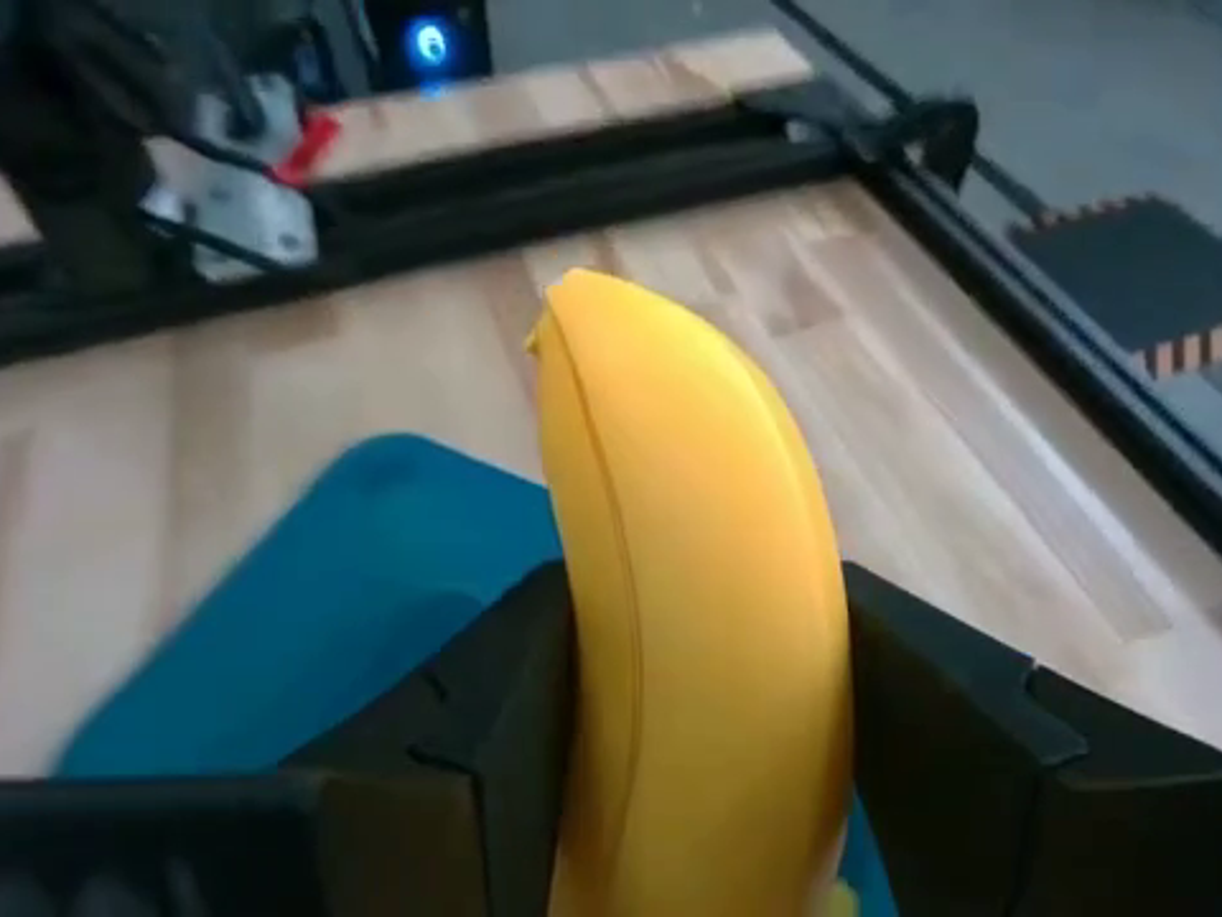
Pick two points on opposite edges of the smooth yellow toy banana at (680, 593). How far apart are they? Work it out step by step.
True size ~ 2.8 cm
Edges: (575, 597), (842, 587)
Apparent size = sqrt((842 - 575)**2 + (597 - 587)**2) = 267 px
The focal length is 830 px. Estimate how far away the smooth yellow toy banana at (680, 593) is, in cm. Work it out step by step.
Distance from the camera = focal length * true size / apparent size = 830 * 2.8 / 267 = 8.7 cm
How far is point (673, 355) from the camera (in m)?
0.091
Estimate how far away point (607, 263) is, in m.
0.409
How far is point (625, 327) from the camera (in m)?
0.094
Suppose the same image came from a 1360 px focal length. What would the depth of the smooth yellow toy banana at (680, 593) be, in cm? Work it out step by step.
Distance from the camera = focal length * true size / apparent size = 1360 * 2.8 / 267 = 14.3 cm
